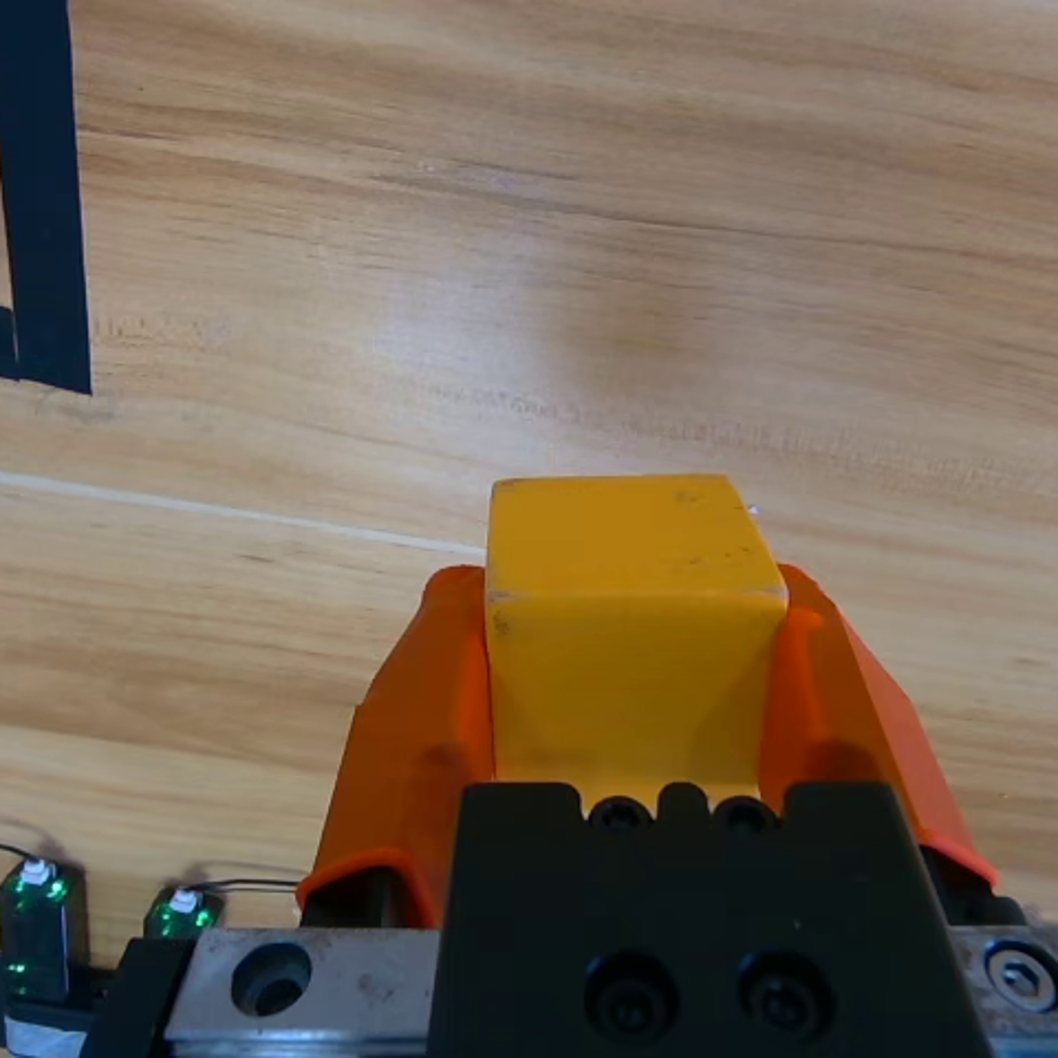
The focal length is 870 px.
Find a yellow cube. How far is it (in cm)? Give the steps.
Location: (635, 589)
Edge pixels: (488, 640), (772, 640)
Size in the image = 772 - 488 = 284 px
Real size: about 4.1 cm
Depth = focal length * real size / size in the image = 870 * 4.1 / 284 = 12.6 cm
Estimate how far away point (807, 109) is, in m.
0.204
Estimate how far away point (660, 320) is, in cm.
22.6
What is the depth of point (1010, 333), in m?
0.224
